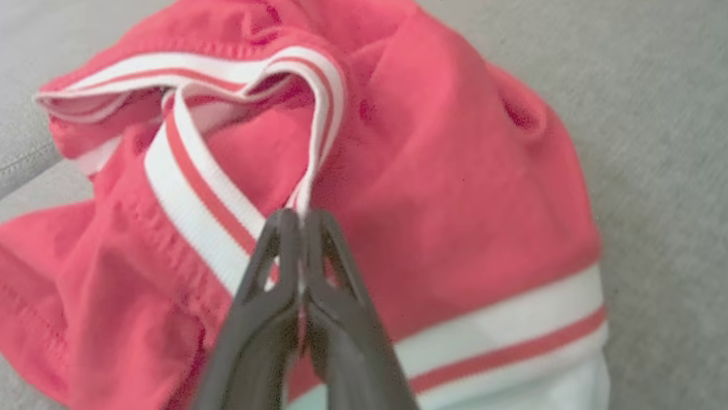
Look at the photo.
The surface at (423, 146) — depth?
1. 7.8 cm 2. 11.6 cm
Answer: 2. 11.6 cm
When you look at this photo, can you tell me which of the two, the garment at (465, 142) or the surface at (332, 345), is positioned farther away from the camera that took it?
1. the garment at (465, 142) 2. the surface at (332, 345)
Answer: 1. the garment at (465, 142)
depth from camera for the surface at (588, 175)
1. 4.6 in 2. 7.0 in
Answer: 2. 7.0 in
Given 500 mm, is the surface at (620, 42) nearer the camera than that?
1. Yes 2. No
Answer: 1. Yes
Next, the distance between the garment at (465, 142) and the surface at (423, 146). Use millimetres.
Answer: 10 mm
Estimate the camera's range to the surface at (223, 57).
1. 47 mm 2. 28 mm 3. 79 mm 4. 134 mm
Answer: 4. 134 mm
